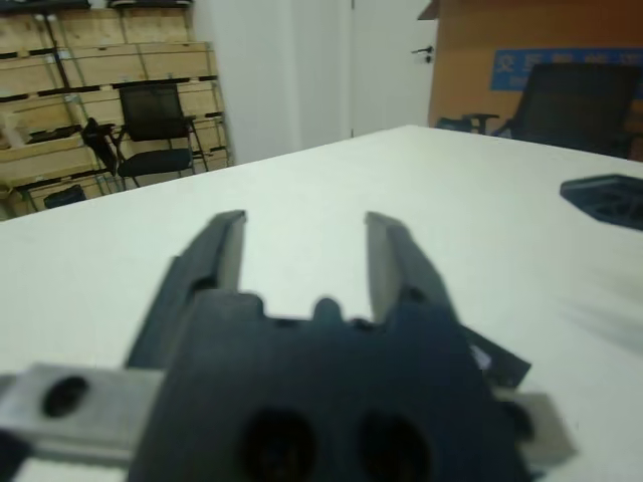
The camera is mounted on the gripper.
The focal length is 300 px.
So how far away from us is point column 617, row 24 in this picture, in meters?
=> about 1.026 m
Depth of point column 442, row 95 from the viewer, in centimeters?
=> about 174.6 cm
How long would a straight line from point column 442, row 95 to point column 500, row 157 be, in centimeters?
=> about 139.2 cm
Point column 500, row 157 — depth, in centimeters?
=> about 61.0 cm
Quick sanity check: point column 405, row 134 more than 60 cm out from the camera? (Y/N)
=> Y
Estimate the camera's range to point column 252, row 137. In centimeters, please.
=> about 253.3 cm
